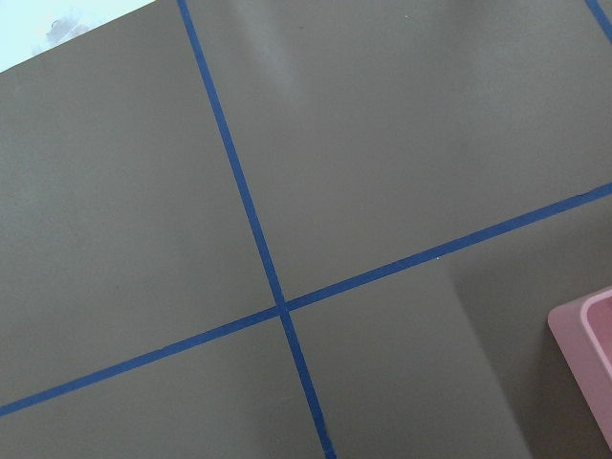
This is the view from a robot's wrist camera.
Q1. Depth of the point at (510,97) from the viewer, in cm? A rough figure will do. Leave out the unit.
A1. 44

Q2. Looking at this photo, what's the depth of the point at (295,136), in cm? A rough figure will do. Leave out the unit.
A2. 47

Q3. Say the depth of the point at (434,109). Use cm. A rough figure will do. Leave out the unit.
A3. 45

